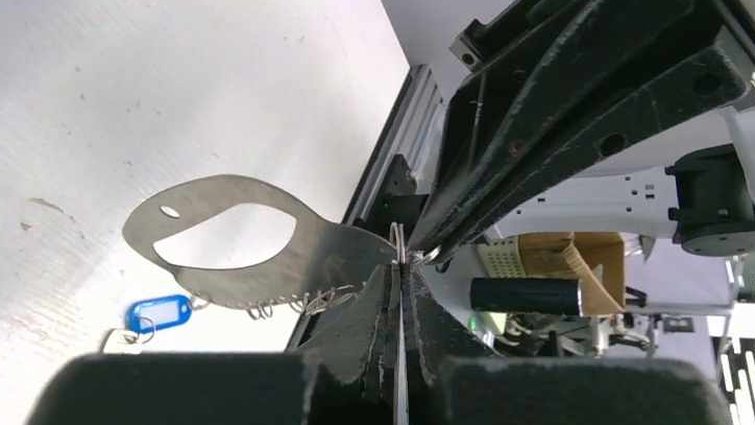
State the lateral offset of the blue tag with respect to the gripper tips. Tell me briefly.
Roughly 17.7 cm to the left for the blue tag.
How far forward, along the gripper's axis, is the blue tag from the tips of the jaws? Tell me briefly.
7.2 cm along the approach axis.
